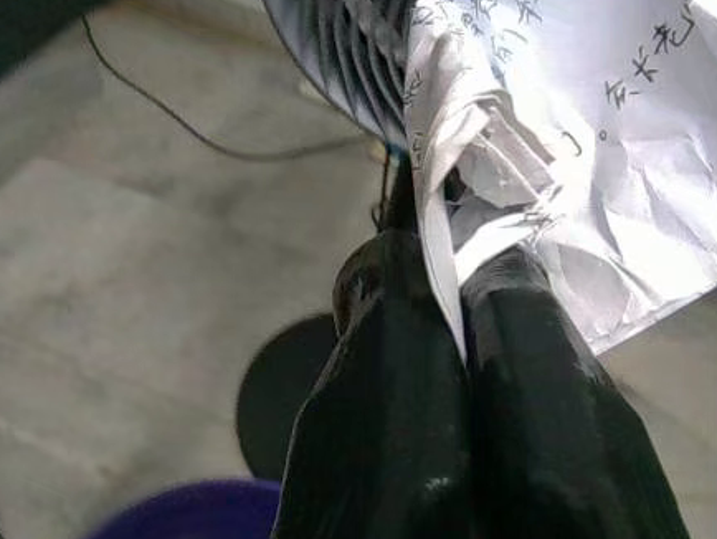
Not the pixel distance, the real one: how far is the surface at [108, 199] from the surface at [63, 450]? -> Roughly 14.7 inches.
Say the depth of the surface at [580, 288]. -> It's about 3.9 inches away.
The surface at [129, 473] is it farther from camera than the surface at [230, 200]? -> no
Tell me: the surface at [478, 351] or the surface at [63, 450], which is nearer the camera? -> The surface at [478, 351], it seems.
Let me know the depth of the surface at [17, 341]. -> About 34.4 inches.
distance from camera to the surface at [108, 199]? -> The depth is 39.8 inches.
